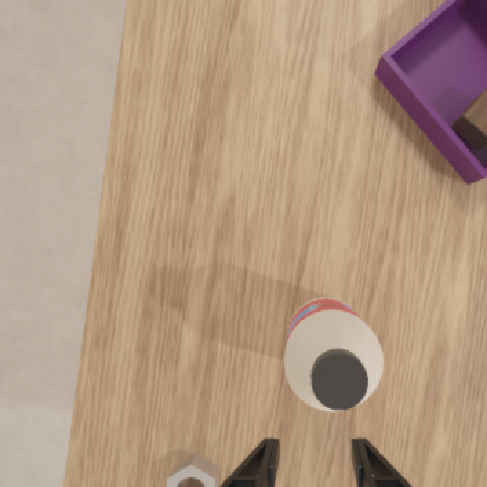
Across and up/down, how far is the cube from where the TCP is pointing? right by 5.1 in, up by 6.6 in
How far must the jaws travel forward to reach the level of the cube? 8.4 in
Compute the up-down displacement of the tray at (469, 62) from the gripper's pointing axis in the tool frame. up by 8.8 in
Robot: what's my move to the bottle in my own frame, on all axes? right by 0.5 in, up by 0.1 in, forward by 3.9 in
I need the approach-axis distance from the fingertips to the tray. 9.6 in
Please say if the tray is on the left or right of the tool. right
